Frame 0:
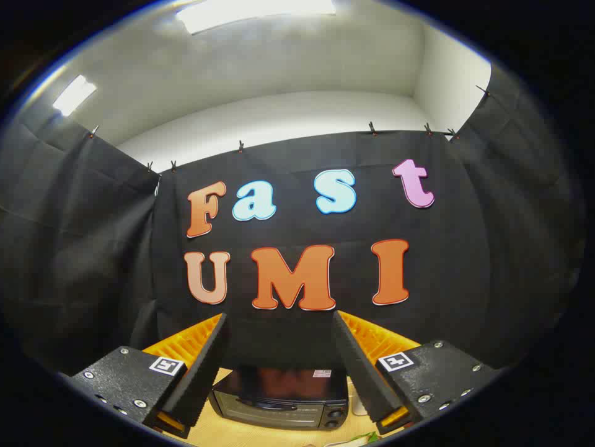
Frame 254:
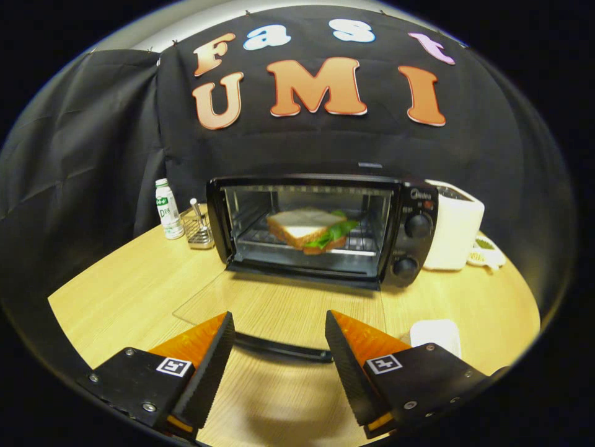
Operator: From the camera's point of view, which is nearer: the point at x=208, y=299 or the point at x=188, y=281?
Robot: the point at x=208, y=299
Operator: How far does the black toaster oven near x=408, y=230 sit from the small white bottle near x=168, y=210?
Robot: 20.8 inches
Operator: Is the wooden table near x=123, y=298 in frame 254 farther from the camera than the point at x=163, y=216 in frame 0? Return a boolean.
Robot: false
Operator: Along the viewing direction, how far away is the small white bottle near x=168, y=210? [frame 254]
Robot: 17.8 inches
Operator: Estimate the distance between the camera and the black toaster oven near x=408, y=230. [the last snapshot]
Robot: 9.0 inches
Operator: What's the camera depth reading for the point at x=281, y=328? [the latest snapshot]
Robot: 9.3 inches
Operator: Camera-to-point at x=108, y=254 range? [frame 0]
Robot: 26.2 inches
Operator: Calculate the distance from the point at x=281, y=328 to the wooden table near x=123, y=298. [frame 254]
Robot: 12.6 inches
